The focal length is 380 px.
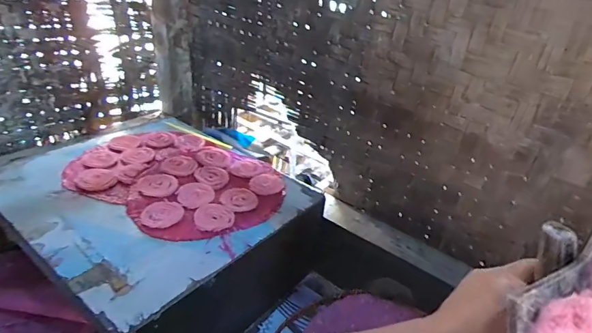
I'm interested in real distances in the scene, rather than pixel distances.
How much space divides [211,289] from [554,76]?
2.497ft

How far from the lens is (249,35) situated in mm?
1172

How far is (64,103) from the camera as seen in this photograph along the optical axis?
3.905 feet

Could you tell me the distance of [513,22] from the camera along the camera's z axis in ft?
2.357

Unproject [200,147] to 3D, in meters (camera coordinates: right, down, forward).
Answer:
(-0.254, -0.050, 1.020)

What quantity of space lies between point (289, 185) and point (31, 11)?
844mm

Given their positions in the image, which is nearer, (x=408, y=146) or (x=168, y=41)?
(x=408, y=146)

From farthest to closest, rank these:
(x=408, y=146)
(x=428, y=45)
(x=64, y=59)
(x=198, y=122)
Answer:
(x=198, y=122) > (x=64, y=59) > (x=408, y=146) > (x=428, y=45)

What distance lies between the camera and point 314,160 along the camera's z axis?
1280 mm

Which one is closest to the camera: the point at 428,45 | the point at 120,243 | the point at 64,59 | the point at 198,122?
the point at 120,243

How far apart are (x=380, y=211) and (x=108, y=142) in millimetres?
765

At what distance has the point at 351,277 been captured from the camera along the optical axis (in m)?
1.028

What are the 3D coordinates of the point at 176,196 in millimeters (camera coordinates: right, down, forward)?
(-256, 64, 827)

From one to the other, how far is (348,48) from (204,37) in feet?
1.869

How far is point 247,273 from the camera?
822mm

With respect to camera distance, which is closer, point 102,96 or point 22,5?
point 22,5

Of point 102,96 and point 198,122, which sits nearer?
point 102,96

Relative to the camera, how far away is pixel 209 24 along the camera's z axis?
1236mm

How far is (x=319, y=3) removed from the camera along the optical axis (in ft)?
3.225

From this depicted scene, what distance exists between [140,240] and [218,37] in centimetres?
76.6

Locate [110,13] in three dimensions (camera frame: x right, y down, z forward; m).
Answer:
(-0.589, -0.487, 1.222)

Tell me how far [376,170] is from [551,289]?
803 mm

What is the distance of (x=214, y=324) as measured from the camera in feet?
2.637
